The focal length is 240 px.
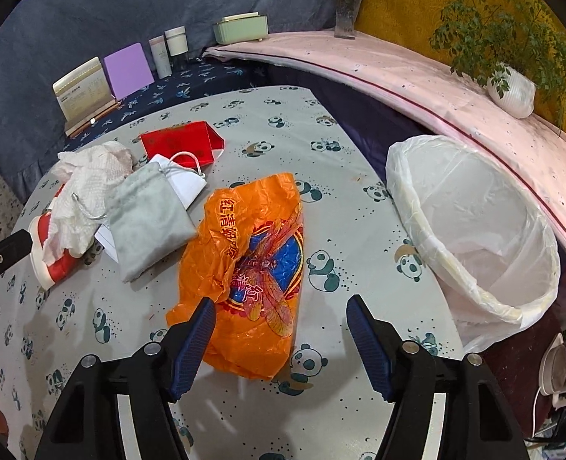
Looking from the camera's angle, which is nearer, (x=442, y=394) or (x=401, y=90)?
(x=442, y=394)

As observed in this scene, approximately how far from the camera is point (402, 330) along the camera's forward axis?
13.5 centimetres

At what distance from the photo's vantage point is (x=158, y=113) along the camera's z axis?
388 mm

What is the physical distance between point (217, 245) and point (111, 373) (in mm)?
115

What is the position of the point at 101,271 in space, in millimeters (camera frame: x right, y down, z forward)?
(-175, 38, 179)

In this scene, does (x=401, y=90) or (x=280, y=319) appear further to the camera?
(x=401, y=90)

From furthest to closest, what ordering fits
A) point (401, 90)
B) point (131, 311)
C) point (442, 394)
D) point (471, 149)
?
point (401, 90)
point (471, 149)
point (131, 311)
point (442, 394)

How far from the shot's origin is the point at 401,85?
12.35 inches

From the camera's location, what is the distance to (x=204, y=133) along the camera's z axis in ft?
0.76

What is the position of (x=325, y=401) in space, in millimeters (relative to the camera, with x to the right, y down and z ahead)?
(26, 102, 114)

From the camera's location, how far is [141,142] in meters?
0.32

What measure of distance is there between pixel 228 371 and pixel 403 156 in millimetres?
239

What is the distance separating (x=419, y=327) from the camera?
135 millimetres

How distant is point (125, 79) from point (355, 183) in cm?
93.7

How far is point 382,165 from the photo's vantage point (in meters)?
0.62

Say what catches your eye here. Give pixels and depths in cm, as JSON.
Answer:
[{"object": "orange plastic bag", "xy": [250, 267], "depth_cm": 16.4}]

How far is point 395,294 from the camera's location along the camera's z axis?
15.0 cm

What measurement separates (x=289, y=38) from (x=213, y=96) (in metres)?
0.60
